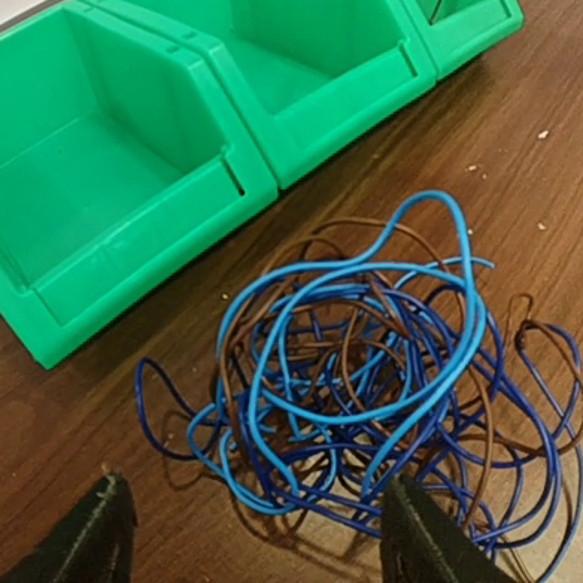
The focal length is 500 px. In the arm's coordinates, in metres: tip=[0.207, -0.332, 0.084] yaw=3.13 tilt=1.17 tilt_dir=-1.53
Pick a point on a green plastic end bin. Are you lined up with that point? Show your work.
Green plastic end bin: at (87, 157)
Spot straight below the gripper: (277, 545)
Gap right in the image ≈ -0.108 m
Gap up in the image ≈ 0.202 m
Image right, in the arm's axes = (cos(yaw), sin(yaw)) = (cos(3.13), sin(3.13)) = (-1.000, 0.012)
Image up, in the arm's axes = (-sin(yaw), cos(yaw)) = (-0.012, -1.000)
Move = gap right · image right + gap up · image up = -0.108 · (-1.000, 0.012) + 0.202 · (-0.012, -1.000) = (0.106, -0.203) m
Goal = tip + move = (0.207, -0.332) + (0.106, -0.203) = (0.313, -0.535) m
Distance to move = √(0.106² + (-0.203)²) = 0.229 m
Lined up (within 0.02 m)? 0.229 ≥ 0.02, so no
